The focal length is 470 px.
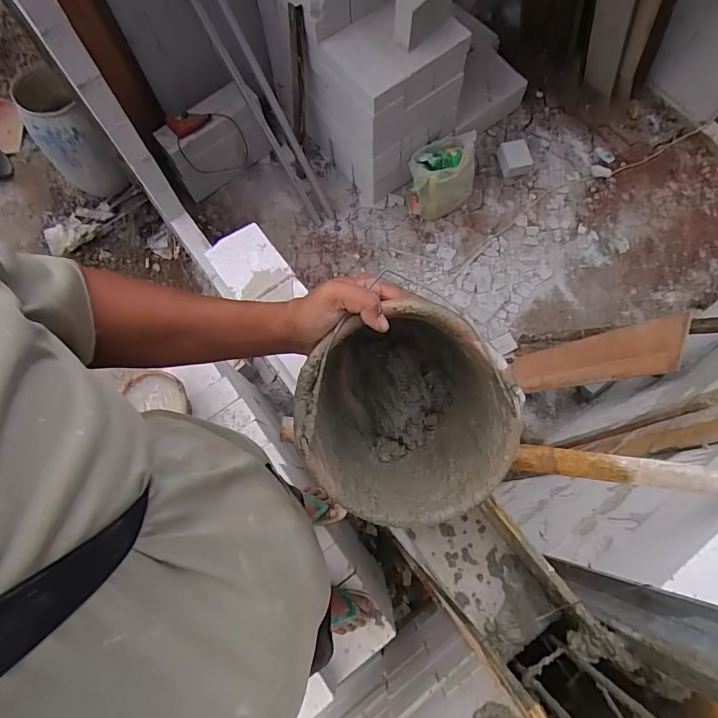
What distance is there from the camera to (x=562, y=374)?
1.991 meters

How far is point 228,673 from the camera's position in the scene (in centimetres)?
31.8

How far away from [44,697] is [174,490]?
0.535 feet

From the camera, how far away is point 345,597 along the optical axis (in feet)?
4.187

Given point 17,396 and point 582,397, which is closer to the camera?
point 17,396

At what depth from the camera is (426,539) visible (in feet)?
2.062

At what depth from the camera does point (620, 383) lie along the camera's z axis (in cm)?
224.6

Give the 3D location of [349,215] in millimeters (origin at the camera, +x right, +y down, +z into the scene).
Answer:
(-54, -833, 2736)

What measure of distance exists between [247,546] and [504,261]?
8.342 ft

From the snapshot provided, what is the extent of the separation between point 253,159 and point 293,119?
343 millimetres

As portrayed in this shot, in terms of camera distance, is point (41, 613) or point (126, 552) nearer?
point (41, 613)

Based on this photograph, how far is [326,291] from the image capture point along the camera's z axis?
44.6cm

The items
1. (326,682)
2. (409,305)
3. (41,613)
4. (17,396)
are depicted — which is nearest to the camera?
(41,613)

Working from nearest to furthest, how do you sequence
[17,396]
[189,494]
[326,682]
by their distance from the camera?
1. [17,396]
2. [189,494]
3. [326,682]

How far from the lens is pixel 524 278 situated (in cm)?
260.5

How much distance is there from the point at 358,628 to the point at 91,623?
121.9cm

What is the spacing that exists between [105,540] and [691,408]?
124.2 cm

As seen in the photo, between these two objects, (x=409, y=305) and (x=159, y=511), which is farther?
(x=409, y=305)

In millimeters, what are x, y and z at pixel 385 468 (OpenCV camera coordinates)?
(33, 137, 587)

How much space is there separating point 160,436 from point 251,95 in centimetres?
220.1

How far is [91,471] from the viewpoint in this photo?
248mm

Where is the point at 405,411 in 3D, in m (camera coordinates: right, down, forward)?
(0.058, 0.066, 0.599)

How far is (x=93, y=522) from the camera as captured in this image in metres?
0.241
